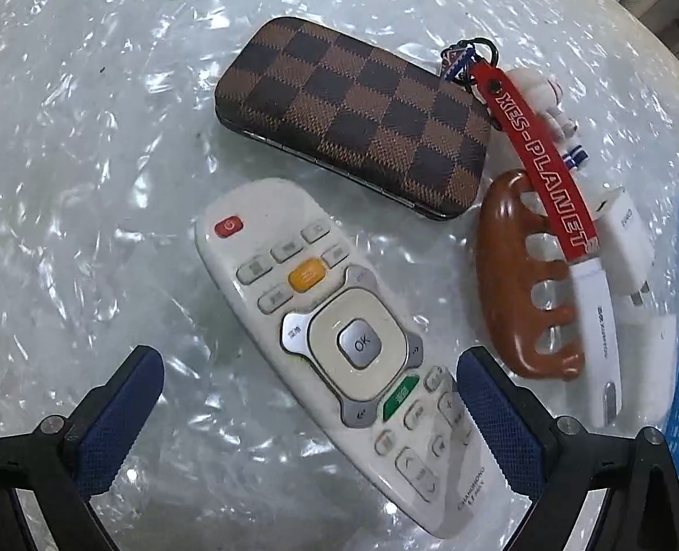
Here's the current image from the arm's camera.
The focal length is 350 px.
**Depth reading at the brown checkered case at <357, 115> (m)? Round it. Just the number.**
0.12

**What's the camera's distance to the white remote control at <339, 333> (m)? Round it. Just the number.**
0.09

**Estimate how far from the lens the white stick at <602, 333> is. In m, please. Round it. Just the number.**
0.13

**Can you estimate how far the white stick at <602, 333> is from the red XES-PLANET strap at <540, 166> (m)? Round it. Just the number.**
0.09

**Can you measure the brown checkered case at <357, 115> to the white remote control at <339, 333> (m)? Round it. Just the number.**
0.08

